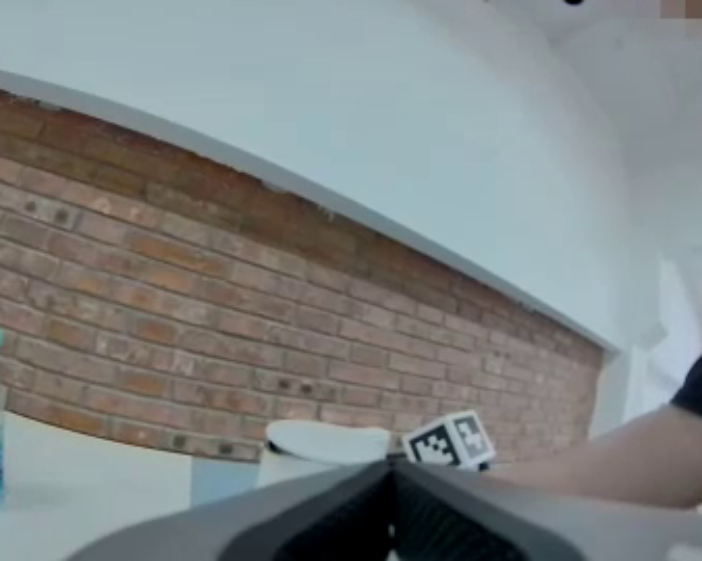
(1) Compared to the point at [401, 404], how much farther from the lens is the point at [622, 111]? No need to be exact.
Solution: 74 cm
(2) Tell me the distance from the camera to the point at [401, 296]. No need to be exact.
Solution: 91 cm
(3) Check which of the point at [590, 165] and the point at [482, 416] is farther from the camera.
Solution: the point at [590, 165]
